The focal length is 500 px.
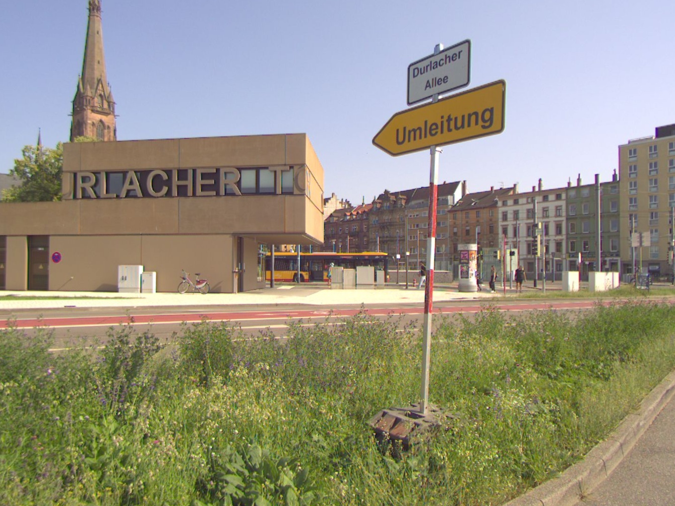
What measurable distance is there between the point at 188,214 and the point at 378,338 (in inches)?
761

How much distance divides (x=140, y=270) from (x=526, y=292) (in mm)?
19105

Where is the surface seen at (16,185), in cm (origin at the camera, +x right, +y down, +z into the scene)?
(-5060, -1033, 7388)

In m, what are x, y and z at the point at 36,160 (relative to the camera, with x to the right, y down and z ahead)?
(-48.13, -14.29, 75.11)

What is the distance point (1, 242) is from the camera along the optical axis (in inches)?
990

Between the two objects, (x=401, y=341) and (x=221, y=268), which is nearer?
(x=401, y=341)

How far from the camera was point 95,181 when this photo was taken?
27215mm

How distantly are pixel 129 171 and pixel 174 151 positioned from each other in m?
2.56

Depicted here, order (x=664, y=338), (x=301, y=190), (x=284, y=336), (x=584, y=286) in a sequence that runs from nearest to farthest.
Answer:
1. (x=284, y=336)
2. (x=664, y=338)
3. (x=301, y=190)
4. (x=584, y=286)

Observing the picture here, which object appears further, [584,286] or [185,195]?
[584,286]

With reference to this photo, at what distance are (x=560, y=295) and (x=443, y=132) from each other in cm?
2432

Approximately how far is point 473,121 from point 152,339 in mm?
7320

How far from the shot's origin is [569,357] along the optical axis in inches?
280

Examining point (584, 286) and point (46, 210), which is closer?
point (46, 210)

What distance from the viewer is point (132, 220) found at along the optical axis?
79.9ft

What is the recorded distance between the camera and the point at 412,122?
406 cm

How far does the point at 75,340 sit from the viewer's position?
8.43 m

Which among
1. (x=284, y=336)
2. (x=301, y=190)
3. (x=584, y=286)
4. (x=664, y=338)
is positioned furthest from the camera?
(x=584, y=286)

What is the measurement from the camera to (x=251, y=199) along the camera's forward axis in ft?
78.7

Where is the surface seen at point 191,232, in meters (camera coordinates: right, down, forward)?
(-7.29, -0.98, 24.13)

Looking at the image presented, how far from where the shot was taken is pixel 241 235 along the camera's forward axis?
2596 centimetres

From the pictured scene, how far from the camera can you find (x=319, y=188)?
32.3 metres

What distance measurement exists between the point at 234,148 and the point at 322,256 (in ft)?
87.6
